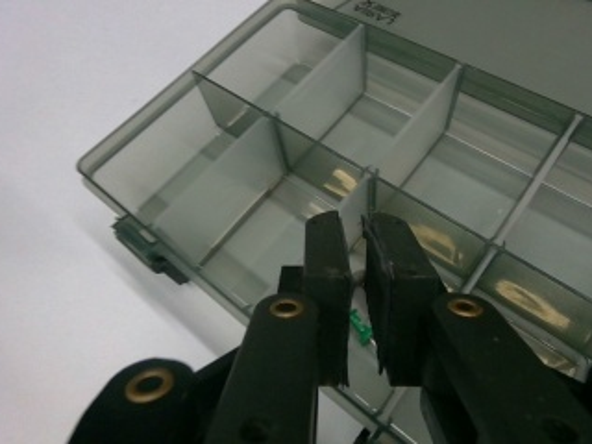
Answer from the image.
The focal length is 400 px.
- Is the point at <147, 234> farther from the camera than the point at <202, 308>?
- No.
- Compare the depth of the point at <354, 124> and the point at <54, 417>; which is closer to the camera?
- The point at <54, 417>.
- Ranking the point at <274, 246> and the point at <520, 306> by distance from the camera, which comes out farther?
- The point at <274, 246>.
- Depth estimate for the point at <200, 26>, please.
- Roughly 10.2 inches.
